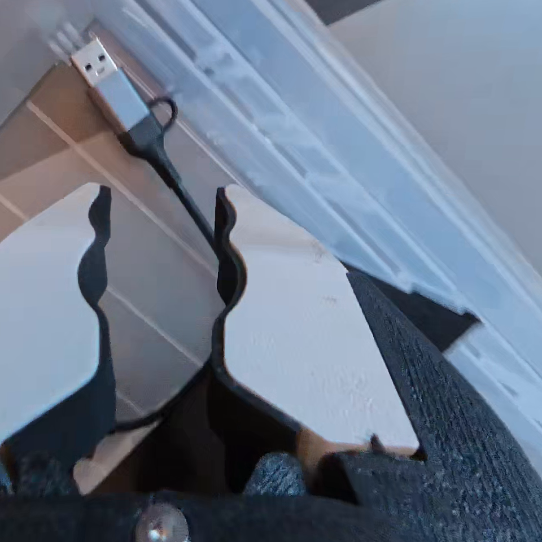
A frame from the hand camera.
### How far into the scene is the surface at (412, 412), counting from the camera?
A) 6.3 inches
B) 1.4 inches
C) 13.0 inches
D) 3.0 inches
D

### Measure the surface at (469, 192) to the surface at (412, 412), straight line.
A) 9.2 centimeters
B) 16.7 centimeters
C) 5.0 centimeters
B

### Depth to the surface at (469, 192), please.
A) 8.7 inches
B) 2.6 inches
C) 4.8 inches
A

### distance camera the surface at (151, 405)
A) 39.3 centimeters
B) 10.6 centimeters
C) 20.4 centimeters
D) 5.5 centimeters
C

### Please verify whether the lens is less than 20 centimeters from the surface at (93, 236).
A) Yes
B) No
A

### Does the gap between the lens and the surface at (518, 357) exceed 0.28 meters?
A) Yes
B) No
B

